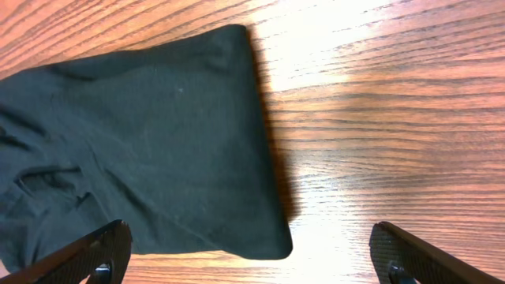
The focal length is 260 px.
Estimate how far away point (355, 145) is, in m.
0.18
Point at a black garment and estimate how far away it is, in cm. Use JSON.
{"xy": [134, 145], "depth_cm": 21.8}
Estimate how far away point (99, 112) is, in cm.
22.2
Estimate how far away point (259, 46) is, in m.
0.18
